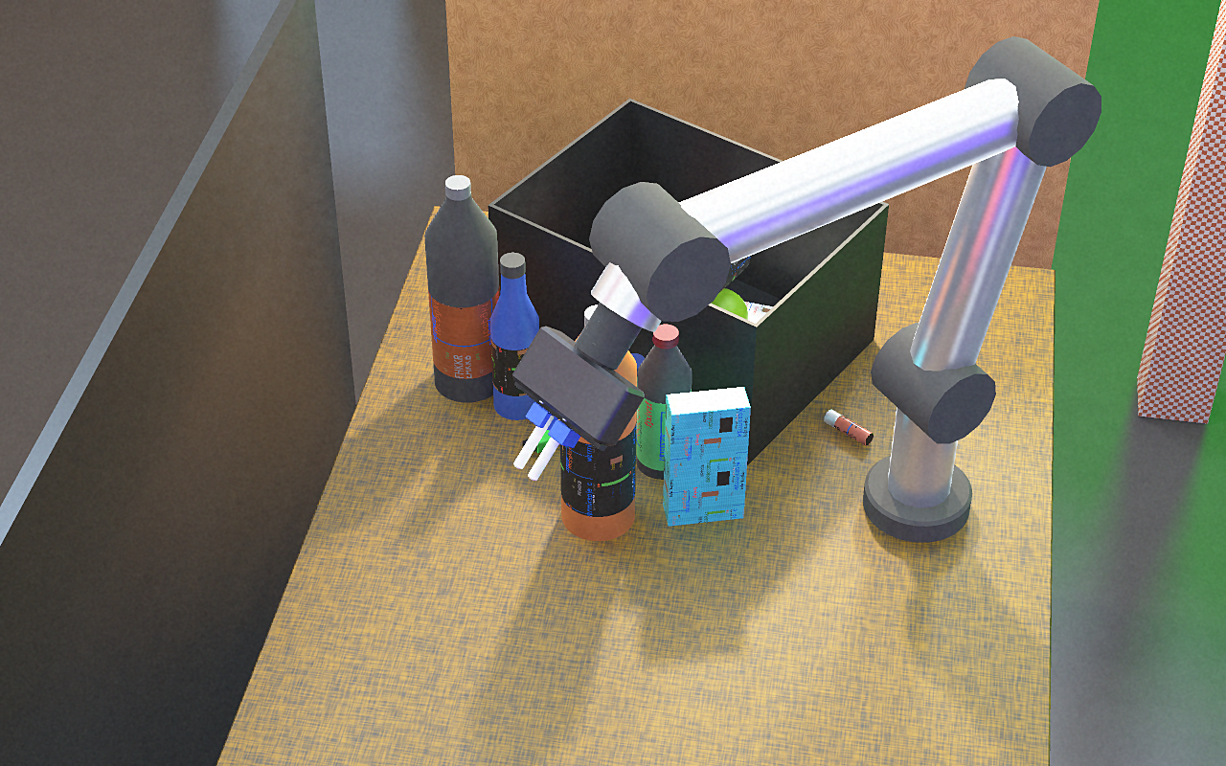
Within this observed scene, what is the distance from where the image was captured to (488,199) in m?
3.163

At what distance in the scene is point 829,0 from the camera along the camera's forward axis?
112.00 inches

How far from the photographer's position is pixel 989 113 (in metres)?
2.131

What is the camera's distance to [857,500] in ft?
8.281

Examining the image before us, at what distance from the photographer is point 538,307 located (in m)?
2.653

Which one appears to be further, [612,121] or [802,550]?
[612,121]

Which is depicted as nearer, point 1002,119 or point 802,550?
point 1002,119

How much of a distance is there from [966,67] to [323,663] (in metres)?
1.231

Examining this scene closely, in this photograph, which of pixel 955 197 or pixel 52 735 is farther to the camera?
pixel 955 197

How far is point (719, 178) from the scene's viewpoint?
9.048 ft

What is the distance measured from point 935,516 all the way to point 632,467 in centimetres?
36.1

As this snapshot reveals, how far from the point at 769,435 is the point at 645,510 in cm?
19.6

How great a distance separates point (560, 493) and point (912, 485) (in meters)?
0.422

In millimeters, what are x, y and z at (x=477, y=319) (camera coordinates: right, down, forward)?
(-167, -78, 2570)

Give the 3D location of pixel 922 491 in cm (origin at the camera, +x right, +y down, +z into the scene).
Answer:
(36.3, 12.7, 244.7)

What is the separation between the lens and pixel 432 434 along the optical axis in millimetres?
2610

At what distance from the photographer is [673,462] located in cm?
242.1
